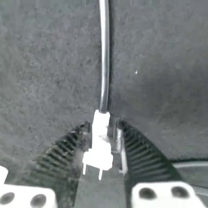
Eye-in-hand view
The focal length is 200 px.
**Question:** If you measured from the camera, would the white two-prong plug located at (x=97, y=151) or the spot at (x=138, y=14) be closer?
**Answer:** It's the spot at (x=138, y=14).

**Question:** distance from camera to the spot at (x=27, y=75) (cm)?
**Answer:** About 11.9 centimeters.

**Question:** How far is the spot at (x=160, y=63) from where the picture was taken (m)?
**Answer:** That's 0.109 meters.

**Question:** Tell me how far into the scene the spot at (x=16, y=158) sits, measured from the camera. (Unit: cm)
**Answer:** Estimated at 15.8 centimeters.

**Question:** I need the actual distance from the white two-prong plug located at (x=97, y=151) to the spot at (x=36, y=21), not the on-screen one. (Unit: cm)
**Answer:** approx 8.3 centimeters

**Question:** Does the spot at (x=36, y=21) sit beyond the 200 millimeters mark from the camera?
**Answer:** No

